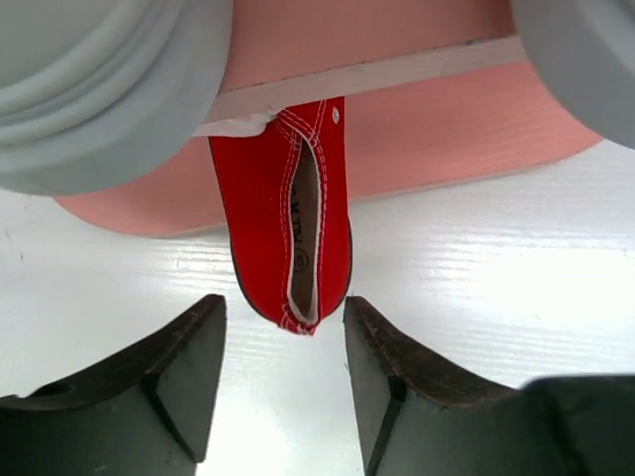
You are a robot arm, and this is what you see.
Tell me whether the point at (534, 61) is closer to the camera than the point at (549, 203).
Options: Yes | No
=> Yes
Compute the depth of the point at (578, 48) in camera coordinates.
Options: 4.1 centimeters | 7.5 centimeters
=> 7.5 centimeters
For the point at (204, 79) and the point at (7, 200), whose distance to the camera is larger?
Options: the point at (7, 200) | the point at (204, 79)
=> the point at (7, 200)
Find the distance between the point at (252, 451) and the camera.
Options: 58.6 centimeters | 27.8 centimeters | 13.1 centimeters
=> 27.8 centimeters
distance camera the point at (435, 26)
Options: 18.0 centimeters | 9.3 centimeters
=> 9.3 centimeters
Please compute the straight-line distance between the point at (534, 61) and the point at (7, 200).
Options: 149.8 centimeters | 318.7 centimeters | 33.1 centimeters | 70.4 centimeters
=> 33.1 centimeters
